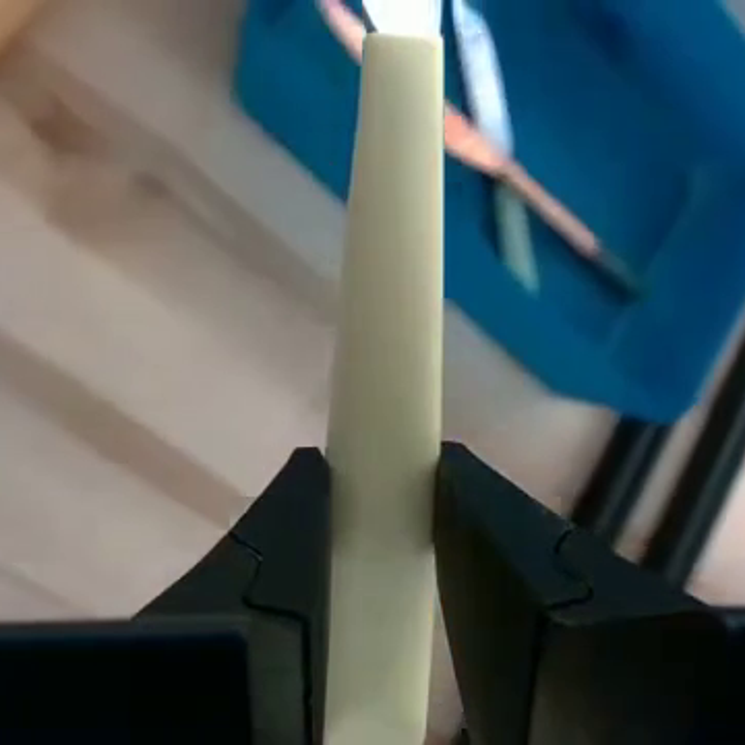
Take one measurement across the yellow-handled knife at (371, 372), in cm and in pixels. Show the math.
Physical size ≈ 1.6 cm
Edges: (334, 371), (441, 374)
Size in the image = √((441 − 334)² + (374 − 371)²) = 107 px
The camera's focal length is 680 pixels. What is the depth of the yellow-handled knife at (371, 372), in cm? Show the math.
Depth = focal length × physical size ÷ size in the image = 680 × 1.6 ÷ 107 = 10.2 cm
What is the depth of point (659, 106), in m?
0.372
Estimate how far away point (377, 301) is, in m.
0.104
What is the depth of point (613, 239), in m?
0.371
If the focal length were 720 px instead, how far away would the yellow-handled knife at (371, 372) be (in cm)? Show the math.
Depth = focal length × physical size ÷ size in the image = 720 × 1.6 ÷ 107 = 10.8 cm
